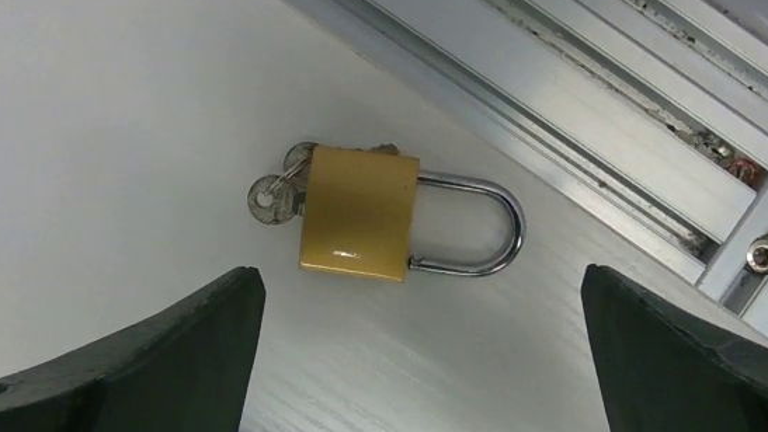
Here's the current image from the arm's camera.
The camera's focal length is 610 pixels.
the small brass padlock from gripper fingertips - 41 millimeters
